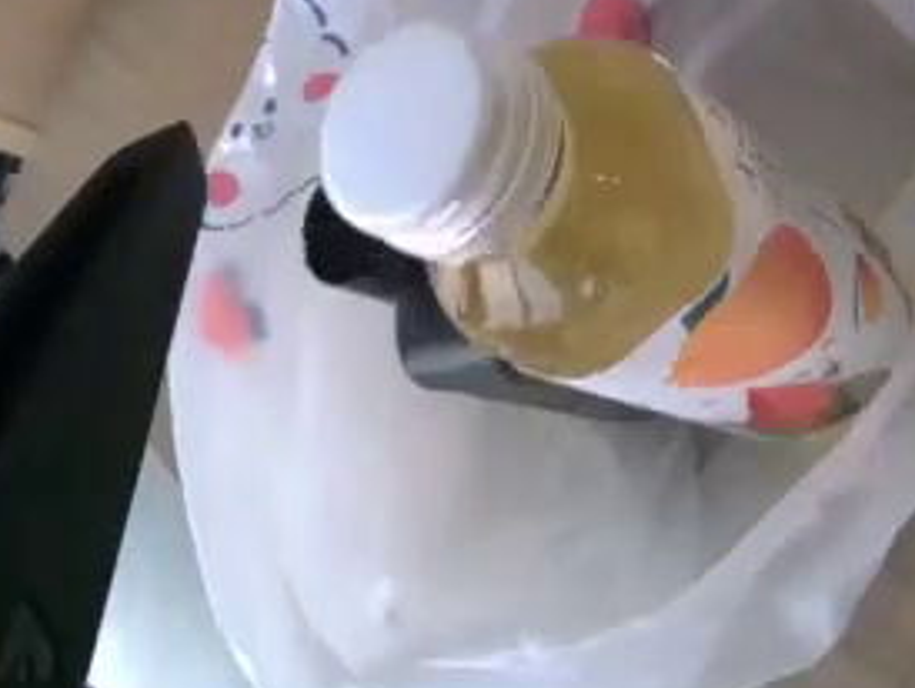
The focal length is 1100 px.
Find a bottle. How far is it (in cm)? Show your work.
Position in the image: (666, 278)
Edge pixels: (508, 359), (712, 103)
Span in the image = sqrt((712 - 508)^2 + (359 - 103)^2) = 327 px
Physical span ≈ 6.6 cm
Depth = focal length * physical span / span in the image = 1100 * 6.6 / 327 = 22.2 cm
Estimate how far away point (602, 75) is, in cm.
21.4
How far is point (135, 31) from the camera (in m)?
0.61
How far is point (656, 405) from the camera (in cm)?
25.1
